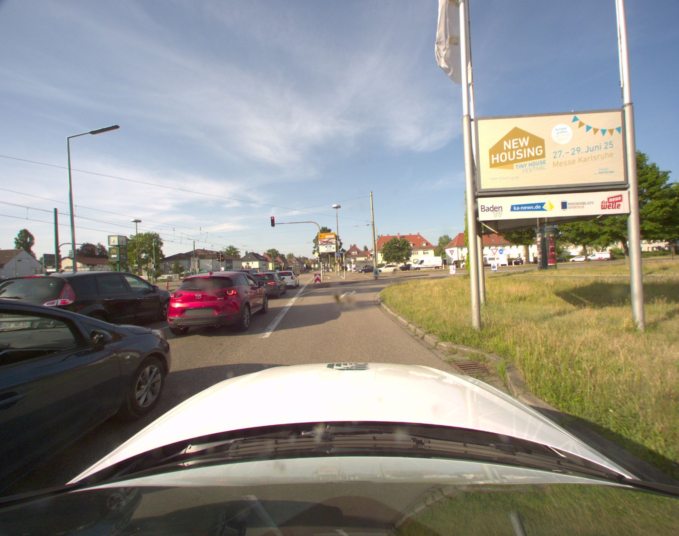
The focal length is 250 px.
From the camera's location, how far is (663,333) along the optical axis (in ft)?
14.9

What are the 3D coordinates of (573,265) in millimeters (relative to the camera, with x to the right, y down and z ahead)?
(19797, -105, 21922)

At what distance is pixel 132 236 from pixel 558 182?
102 metres

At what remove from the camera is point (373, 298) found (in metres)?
12.7

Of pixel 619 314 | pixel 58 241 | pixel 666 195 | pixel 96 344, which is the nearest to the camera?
pixel 96 344

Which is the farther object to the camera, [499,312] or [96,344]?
[499,312]

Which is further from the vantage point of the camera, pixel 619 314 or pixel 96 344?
pixel 619 314

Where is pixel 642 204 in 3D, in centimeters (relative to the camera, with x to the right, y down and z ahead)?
(2945, -604, 2505)

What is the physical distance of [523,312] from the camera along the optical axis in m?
6.88

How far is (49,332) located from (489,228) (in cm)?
922

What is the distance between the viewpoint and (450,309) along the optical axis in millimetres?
7408

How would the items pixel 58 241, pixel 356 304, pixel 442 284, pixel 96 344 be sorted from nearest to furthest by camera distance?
pixel 96 344
pixel 356 304
pixel 442 284
pixel 58 241

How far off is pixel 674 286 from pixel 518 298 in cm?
577

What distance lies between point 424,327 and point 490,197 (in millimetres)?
3178

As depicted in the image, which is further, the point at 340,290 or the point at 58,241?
the point at 58,241

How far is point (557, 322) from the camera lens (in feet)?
17.8

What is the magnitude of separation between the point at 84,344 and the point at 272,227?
92.4 feet

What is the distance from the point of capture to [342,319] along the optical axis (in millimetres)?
7531

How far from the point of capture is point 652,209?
2292 cm

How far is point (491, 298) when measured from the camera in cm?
861

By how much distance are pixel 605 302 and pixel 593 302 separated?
40cm

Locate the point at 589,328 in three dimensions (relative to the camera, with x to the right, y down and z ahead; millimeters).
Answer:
(5035, 1247, 5209)

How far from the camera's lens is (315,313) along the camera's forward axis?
28.8ft
